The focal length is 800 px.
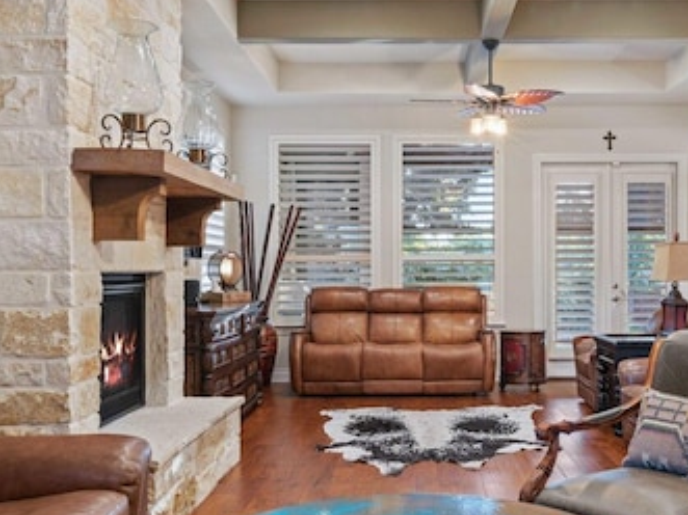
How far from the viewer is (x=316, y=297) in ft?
24.1

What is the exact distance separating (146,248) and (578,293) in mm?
4975

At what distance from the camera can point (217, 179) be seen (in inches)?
161

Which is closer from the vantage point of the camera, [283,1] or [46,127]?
[46,127]

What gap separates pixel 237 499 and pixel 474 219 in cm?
455

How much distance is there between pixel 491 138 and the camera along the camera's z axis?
25.6 feet

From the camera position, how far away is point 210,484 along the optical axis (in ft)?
13.5

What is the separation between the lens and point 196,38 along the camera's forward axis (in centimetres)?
563

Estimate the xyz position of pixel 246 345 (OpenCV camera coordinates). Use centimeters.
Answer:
(-73, 67, 617)

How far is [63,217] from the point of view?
3.19 m

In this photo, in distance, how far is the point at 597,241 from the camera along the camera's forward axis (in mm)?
7724

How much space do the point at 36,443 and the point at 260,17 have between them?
3.82 meters

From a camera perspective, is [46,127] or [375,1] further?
[375,1]

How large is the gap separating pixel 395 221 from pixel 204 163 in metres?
3.64

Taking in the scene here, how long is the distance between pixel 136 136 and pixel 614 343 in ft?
11.1

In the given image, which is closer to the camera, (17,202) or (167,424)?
(17,202)

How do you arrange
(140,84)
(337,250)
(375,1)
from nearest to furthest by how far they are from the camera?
(140,84)
(375,1)
(337,250)

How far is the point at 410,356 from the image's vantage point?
6.84m

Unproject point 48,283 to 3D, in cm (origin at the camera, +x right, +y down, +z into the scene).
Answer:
(-113, 10, 319)

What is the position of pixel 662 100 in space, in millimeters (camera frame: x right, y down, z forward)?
(3075, -1519, 7451)

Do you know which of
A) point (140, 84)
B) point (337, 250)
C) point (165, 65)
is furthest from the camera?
point (337, 250)

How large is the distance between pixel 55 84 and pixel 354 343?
433 cm

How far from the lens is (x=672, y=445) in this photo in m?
2.58
